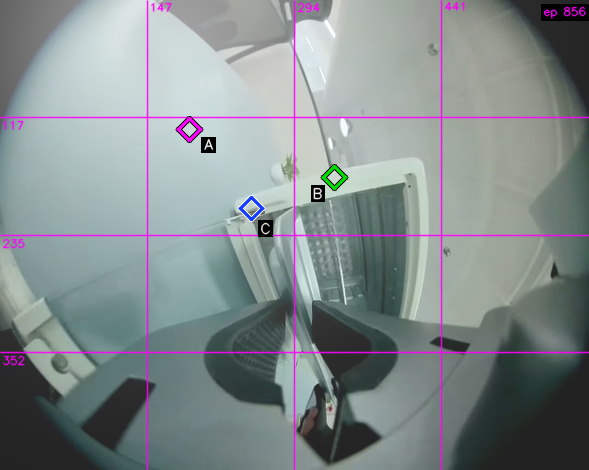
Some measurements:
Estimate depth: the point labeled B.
15cm.
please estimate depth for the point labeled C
17cm.
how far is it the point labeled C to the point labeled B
11cm.
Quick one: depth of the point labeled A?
13cm.
